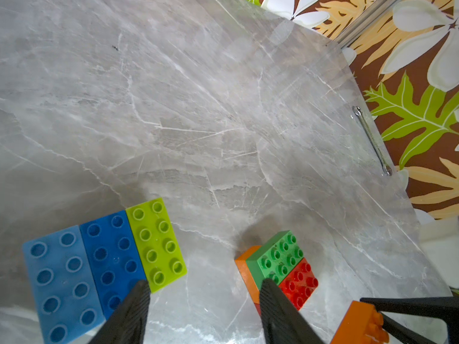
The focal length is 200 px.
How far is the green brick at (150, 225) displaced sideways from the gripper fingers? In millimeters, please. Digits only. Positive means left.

44

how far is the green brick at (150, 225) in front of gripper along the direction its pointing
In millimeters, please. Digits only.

68

